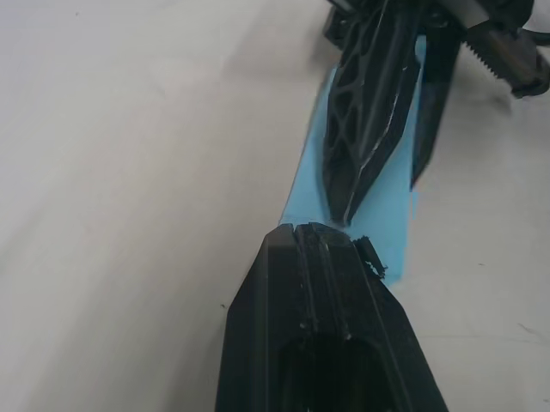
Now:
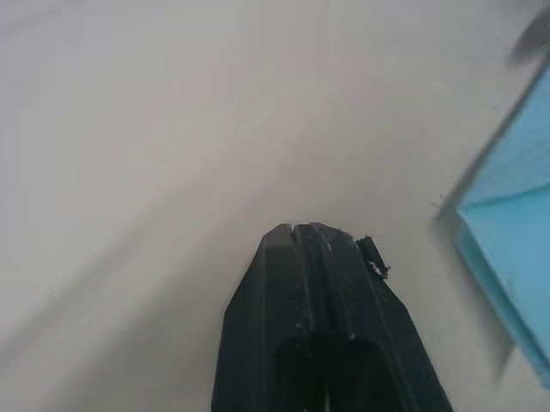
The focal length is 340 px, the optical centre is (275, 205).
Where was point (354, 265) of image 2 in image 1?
on the gripper
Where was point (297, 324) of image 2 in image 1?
on the gripper
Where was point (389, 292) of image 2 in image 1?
on the gripper
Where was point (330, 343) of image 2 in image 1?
on the gripper
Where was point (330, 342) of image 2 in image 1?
on the gripper
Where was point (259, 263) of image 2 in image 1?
on the gripper
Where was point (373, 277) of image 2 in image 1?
on the gripper
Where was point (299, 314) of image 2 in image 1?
on the gripper
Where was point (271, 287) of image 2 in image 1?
on the gripper
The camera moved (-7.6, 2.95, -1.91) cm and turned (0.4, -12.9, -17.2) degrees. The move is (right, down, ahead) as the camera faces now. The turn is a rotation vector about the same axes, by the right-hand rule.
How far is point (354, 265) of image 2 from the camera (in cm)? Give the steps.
In image 1: it moves with the camera, so can't triangulate
Estimated depth ≈ 6.6 cm
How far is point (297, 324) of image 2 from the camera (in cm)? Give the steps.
In image 1: it moves with the camera, so can't triangulate
Estimated depth ≈ 5.8 cm
